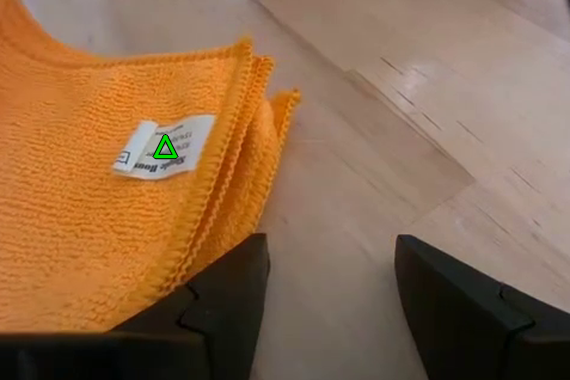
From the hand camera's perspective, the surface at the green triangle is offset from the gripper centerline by 2.3 cm up.
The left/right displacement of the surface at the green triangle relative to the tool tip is 5.5 cm to the left.
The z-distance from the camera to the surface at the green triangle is 12.6 cm.
